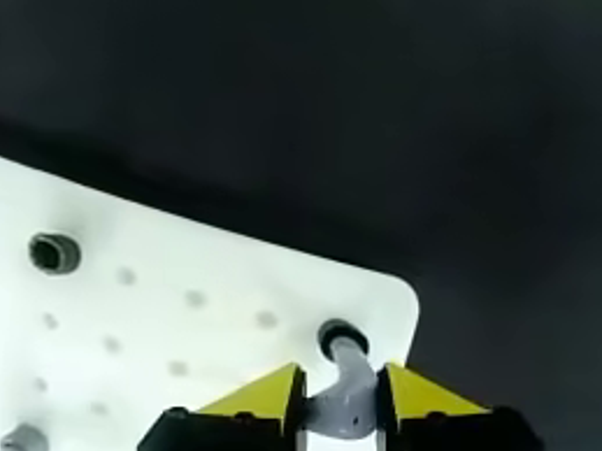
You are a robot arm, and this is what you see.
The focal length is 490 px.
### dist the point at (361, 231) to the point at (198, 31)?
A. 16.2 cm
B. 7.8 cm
B. 7.8 cm

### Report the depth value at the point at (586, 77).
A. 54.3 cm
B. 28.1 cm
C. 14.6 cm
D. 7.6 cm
C. 14.6 cm

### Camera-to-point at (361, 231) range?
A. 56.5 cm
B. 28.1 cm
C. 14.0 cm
C. 14.0 cm

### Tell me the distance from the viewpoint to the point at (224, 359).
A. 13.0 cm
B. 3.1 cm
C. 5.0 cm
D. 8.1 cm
A. 13.0 cm

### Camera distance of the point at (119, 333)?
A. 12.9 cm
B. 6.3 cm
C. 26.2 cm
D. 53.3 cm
A. 12.9 cm

